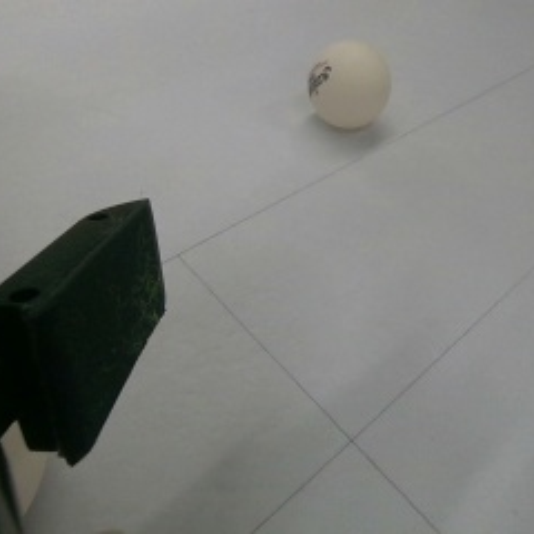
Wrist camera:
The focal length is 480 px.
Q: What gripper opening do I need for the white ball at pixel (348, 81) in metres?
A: 0.038 meters.
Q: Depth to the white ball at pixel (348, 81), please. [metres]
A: 0.216 meters.
